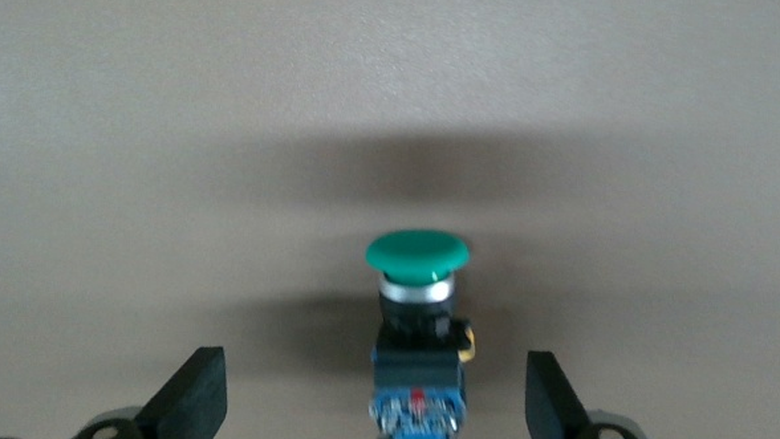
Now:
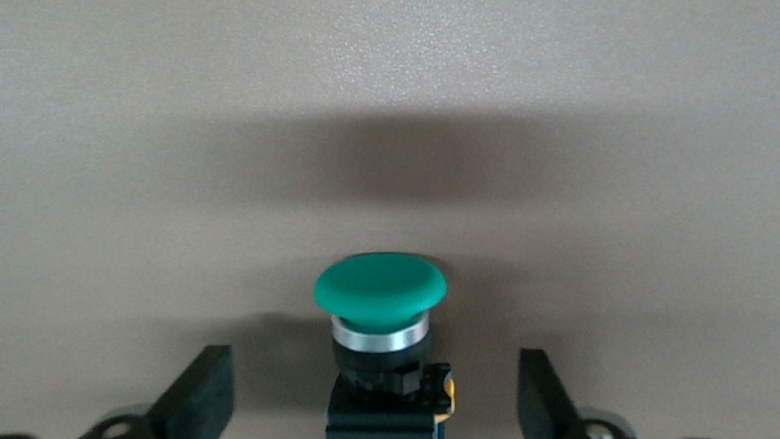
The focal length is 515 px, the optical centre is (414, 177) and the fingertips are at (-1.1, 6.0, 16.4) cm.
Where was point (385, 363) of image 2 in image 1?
[422, 311]
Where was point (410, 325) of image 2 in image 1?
[441, 281]
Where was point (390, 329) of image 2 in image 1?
[426, 283]
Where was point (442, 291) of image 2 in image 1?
[466, 257]
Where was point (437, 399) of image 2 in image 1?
[461, 342]
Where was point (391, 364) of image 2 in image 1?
[427, 312]
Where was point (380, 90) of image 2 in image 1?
[416, 100]
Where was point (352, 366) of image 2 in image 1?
[395, 314]
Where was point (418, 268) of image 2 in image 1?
[446, 239]
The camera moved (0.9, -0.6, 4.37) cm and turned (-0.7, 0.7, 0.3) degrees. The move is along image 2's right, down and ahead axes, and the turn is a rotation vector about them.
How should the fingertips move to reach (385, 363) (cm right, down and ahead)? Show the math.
In image 1: (422, 311)
Lens distortion: small
Without the rotation = (422, 311) rotated by (0.7, -0.7, -0.3) degrees = (416, 304)
Shift in y = 304 - 363 = -59 px
Pixels from centre = 304 - 177 = 127 px
Depth = (focal length · move down - pixels from centre · move ahead) / shift = (515 · (-0.6) - 127 · 4.37) / (-59) = (-309 - 554.99) / (-59) = -863.99 / (-59) = 14.6 cm
Right of the camera = (x - centre x) · depth / focal length = (385 - 414) · 14.6 / 515 = -0.8 cm
Down from the camera = (y - centre y) · depth / focal length = (363 - 177) · 14.6 / 515 = 5.3 cm
Offset = (right, down, depth) - fingertips = (-0.8, 5.3, 14.6) - (-1.1, 6.0, 16.4) = (0.3, -0.7, -1.8) cm
Is that point where the fingertips would close? yes
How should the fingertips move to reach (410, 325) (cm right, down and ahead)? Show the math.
In image 1: (441, 281)
Lens distortion: small
Without the rotation = (441, 281) rotated by (0.7, -0.7, -0.3) degrees = (435, 274)
Shift in y = 274 - 325 = -51 px
Pixels from centre = 274 - 177 = 97 px
Depth = (focal length · move down - pixels from centre · move ahead) / shift = (515 · (-0.6) - 97 · 4.37) / (-51) = (-309 - 423.89) / (-51) = -732.89 / (-51) = 14.4 cm
Right of the camera = (x - centre x) · depth / focal length = (410 - 414) · 14.4 / 515 = -0.1 cm
Down from the camera = (y - centre y) · depth / focal length = (325 - 177) · 14.4 / 515 = 4.1 cm
Offset = (right, down, depth) - fingertips = (-0.1, 4.1, 14.4) - (-1.1, 6.0, 16.4) = (1.0, -1.9, -2.0) cm
Is that point where the fingertips would close? no
